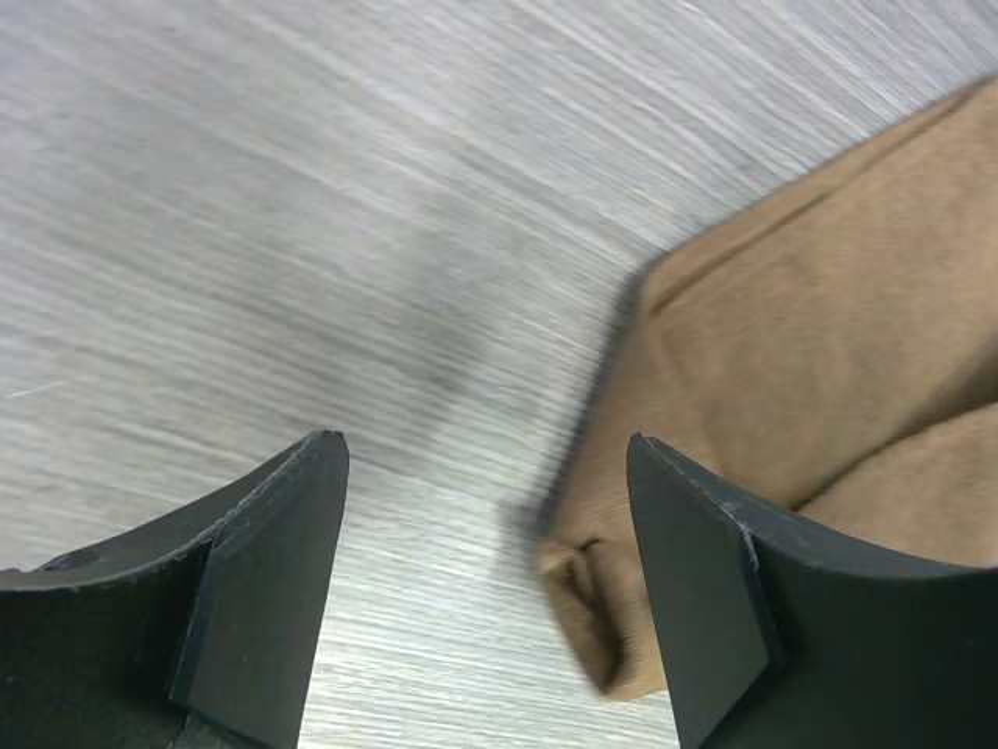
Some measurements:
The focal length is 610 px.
State the distance between the gripper fingertips and the tan-brown napkin near <813, 344>. Report lengths in meters. Roughly is fine. Leave out the unit.

0.16

